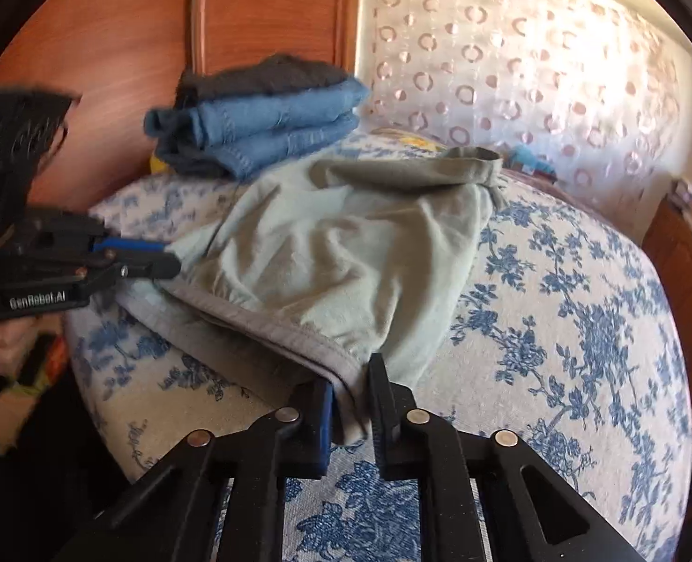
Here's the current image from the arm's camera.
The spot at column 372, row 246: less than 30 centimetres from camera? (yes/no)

yes

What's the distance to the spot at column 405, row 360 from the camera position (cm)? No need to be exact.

13

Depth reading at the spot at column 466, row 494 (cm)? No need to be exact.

5

